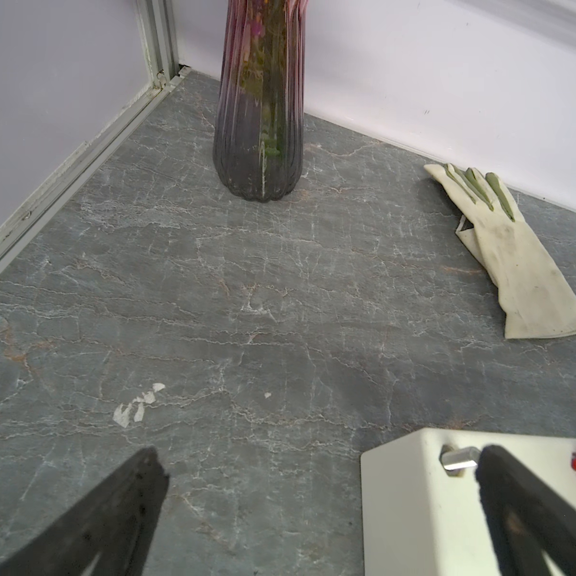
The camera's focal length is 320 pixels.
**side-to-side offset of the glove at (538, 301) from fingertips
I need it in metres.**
0.266 to the right

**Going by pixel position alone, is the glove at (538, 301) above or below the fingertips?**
above

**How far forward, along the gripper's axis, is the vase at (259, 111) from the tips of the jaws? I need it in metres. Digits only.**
0.285

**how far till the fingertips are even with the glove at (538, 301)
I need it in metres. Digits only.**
0.271

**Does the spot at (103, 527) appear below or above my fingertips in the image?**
below

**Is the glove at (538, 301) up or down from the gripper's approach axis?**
down

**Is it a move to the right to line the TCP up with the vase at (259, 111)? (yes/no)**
no

